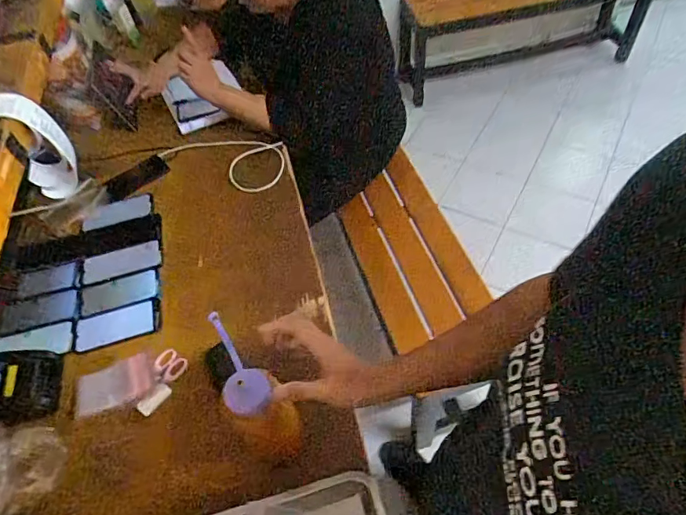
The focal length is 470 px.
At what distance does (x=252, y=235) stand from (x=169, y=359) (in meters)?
0.338

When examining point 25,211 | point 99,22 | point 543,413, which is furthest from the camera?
point 99,22

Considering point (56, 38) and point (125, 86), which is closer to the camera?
point (56, 38)

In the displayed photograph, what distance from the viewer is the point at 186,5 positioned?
1607 millimetres

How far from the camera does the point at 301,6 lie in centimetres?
114.1

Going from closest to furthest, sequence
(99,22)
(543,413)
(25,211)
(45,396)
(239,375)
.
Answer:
1. (543,413)
2. (239,375)
3. (45,396)
4. (25,211)
5. (99,22)

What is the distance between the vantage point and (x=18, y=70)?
80.3 centimetres

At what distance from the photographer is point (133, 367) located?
2.801 ft

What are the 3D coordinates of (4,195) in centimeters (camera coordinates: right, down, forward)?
(-44.3, -8.1, 61.8)

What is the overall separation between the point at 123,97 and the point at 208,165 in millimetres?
324

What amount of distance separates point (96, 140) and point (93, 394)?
775 mm

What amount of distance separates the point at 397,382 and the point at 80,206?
0.921m

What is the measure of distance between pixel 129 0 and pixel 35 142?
1.038m

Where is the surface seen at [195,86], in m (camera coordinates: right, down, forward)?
(-0.361, -0.419, 1.158)

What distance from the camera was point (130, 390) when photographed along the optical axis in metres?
0.832

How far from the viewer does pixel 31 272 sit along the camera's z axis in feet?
3.219

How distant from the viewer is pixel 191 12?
165.9 cm

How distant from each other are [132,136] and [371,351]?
92.2cm

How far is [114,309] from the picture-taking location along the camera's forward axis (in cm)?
94.3

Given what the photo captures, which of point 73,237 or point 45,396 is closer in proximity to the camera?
point 45,396

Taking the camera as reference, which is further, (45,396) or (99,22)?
(99,22)

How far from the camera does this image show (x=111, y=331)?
921 millimetres

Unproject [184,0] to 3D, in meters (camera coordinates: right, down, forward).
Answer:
(-0.538, -0.874, 1.604)
